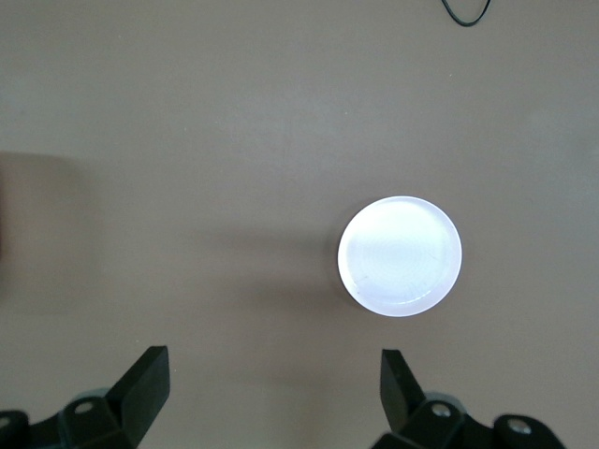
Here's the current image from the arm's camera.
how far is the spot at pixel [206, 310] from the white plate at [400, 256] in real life 31.6 cm.
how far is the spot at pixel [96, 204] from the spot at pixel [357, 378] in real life 49.6 cm.
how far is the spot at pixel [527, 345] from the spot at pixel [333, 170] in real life 41.9 cm.
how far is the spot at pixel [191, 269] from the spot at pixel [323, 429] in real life 34.5 cm.
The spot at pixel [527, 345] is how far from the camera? 57.5 cm.
